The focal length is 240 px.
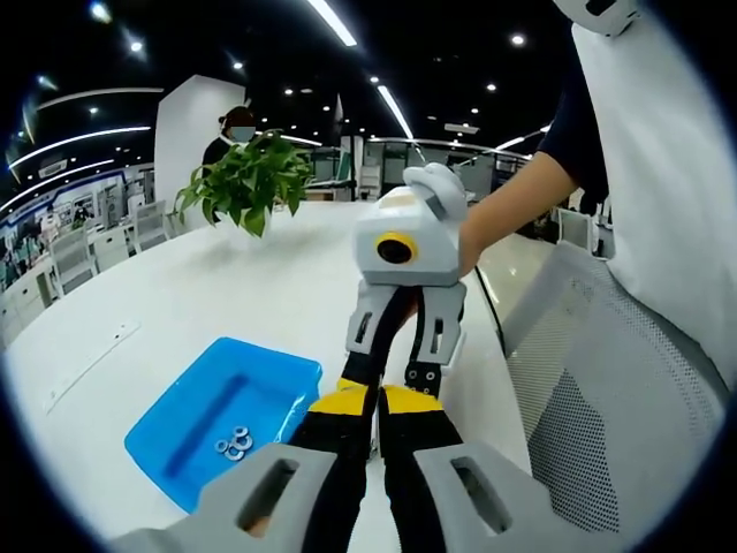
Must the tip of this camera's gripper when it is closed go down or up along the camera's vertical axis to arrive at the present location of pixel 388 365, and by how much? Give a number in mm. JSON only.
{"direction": "down", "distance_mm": 44}

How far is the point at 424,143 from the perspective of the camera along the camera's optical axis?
4.92m

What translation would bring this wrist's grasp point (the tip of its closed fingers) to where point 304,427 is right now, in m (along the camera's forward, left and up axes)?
(-0.047, 0.027, 0.008)

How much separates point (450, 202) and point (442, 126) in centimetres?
587.2

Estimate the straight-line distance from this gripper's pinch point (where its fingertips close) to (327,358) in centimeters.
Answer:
17.4

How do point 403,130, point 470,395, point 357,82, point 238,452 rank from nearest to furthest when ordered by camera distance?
1. point 238,452
2. point 470,395
3. point 357,82
4. point 403,130

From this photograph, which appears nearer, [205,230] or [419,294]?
[419,294]

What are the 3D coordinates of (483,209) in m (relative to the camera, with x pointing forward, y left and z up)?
(0.225, -0.112, 0.071)

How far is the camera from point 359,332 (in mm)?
183

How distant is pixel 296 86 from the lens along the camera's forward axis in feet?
10.00

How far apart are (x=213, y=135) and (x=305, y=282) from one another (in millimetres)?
3321

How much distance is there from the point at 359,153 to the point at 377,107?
1217 millimetres

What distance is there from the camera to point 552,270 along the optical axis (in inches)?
10.58

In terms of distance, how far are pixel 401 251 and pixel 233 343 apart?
0.19 meters

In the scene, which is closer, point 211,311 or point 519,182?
point 519,182

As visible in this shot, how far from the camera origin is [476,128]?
4.49 meters

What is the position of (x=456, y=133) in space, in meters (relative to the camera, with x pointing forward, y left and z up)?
(4.757, -1.954, 3.406)

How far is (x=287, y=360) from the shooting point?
0.661 ft

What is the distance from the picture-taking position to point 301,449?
0.06 m

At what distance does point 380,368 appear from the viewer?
168mm

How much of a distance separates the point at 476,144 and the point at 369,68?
352.7 centimetres

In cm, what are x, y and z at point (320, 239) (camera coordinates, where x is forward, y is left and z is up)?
(77.2, 17.1, 12.6)

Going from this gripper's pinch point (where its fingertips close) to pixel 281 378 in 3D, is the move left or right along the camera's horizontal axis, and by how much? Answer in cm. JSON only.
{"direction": "left", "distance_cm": 9.3}

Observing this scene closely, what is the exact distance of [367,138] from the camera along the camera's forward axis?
193.43 inches

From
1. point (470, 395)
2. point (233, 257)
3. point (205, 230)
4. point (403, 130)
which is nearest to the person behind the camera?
point (470, 395)

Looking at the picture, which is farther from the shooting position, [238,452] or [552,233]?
[552,233]

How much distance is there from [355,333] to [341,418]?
4.14 inches
